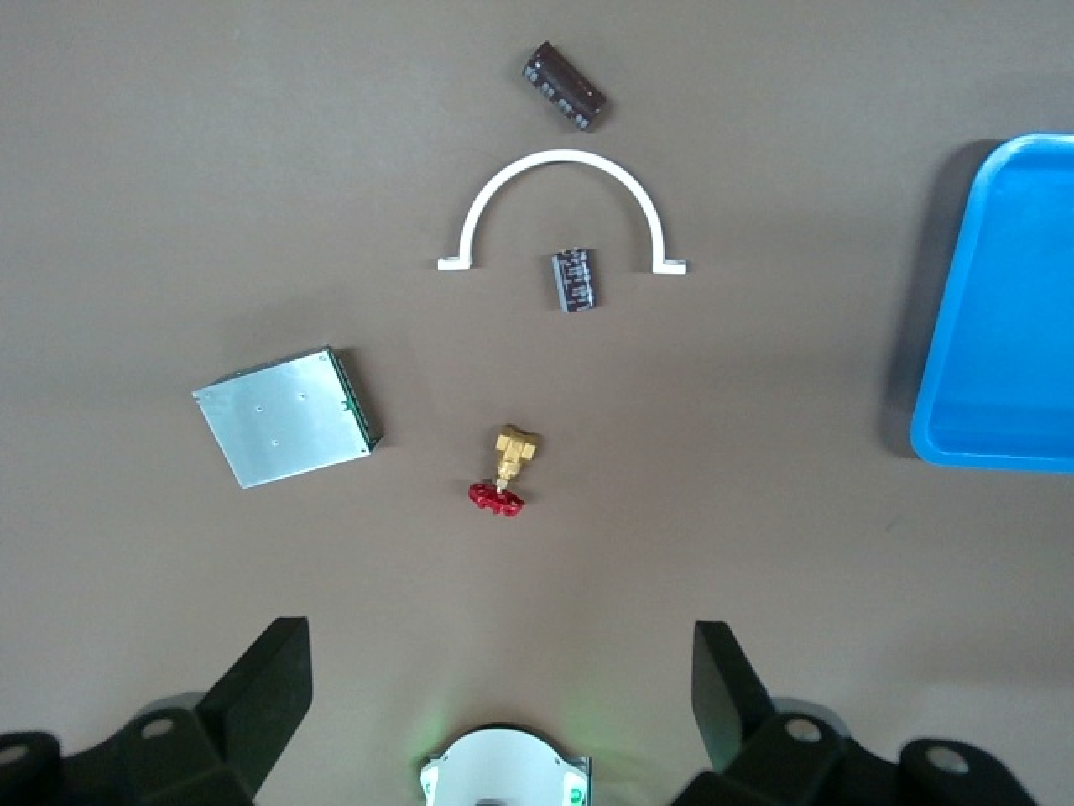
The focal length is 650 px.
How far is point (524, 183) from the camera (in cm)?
52.0
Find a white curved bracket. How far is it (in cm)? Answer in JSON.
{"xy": [564, 155], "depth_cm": 48.9}
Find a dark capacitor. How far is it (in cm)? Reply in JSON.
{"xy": [546, 71], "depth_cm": 46.7}
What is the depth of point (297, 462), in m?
0.57
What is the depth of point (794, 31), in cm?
47.3
